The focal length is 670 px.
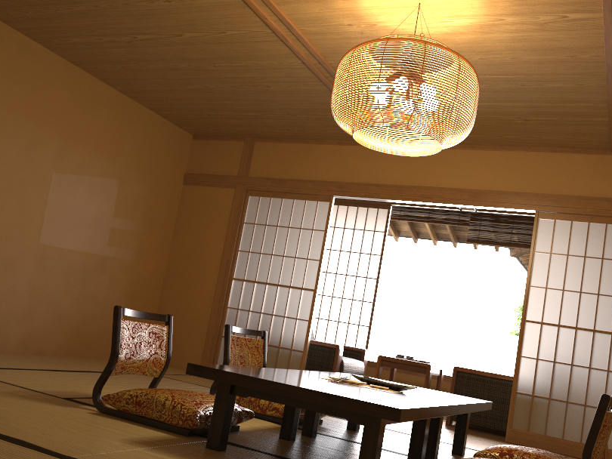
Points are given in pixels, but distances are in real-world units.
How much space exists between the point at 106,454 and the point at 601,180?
180 inches

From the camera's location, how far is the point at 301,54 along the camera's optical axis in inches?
186

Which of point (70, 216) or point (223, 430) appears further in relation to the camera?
point (70, 216)

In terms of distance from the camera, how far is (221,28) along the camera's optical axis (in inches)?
180

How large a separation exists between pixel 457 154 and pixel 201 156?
280cm

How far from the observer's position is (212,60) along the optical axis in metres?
5.16

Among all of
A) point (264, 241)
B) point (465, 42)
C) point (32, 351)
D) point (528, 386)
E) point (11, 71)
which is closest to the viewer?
point (465, 42)

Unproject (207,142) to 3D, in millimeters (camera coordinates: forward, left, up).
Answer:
(7326, 1075, 950)

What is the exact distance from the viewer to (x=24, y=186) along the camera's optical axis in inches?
216

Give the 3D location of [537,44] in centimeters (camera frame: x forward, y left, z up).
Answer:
(401, -138, 111)

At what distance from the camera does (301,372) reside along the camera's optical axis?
375 cm

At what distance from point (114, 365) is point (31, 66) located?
3.09 metres

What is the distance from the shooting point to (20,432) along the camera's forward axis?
2.61 m

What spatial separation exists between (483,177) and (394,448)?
113 inches

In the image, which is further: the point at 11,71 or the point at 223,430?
the point at 11,71

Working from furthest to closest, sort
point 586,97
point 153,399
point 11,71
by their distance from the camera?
point 11,71 → point 586,97 → point 153,399

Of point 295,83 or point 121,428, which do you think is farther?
point 295,83

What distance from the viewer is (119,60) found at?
5.52m

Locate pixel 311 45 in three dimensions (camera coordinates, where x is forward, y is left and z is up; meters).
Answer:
(4.56, -0.04, 1.25)

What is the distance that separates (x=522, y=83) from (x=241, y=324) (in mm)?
6775

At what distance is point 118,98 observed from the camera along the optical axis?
634 centimetres

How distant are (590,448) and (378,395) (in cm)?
89

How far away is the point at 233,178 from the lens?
23.1ft
